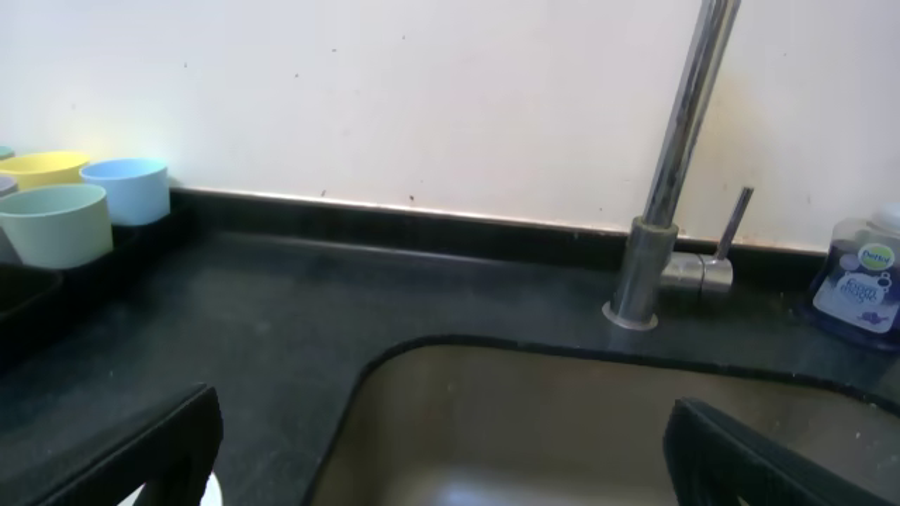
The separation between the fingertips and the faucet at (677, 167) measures 0.325 m.
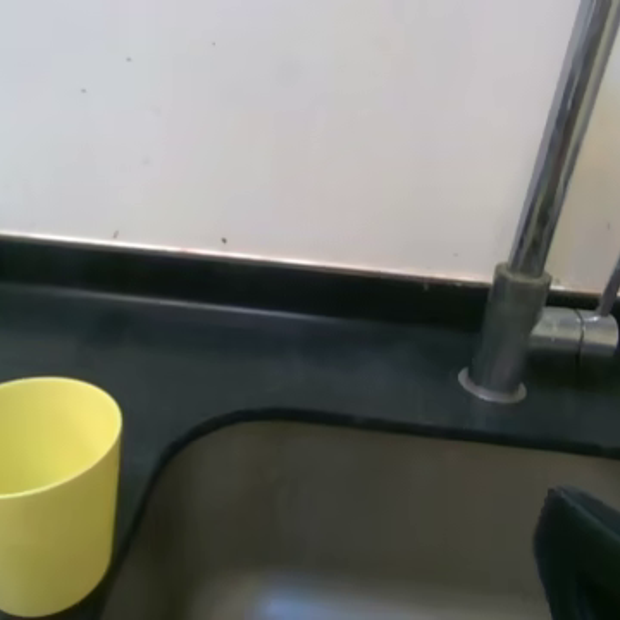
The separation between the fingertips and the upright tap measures 0.329 m.
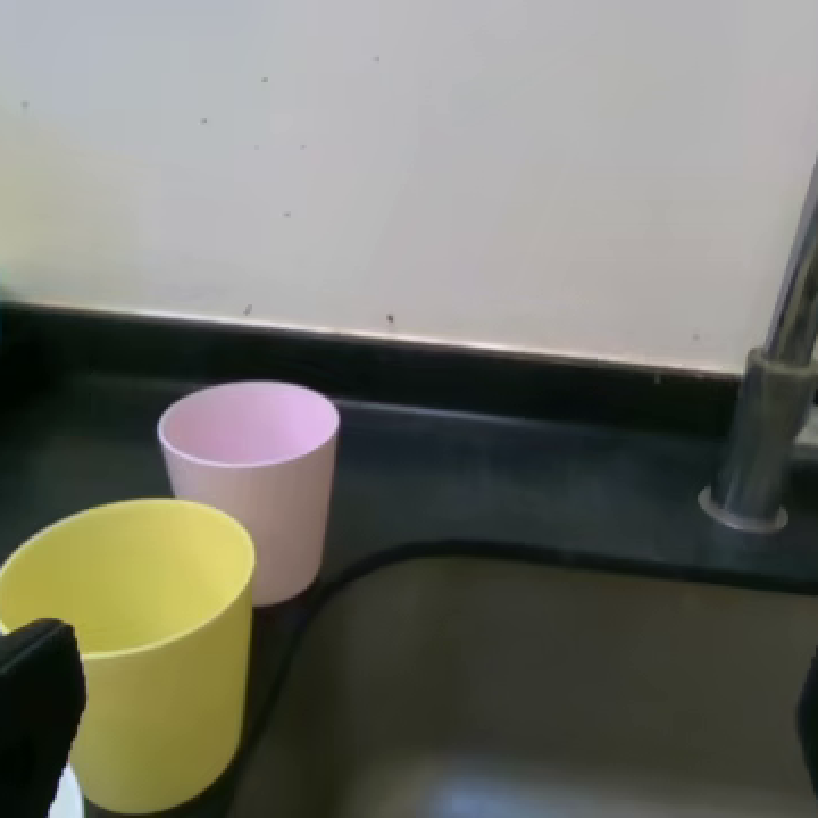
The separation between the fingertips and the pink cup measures 0.208 m.
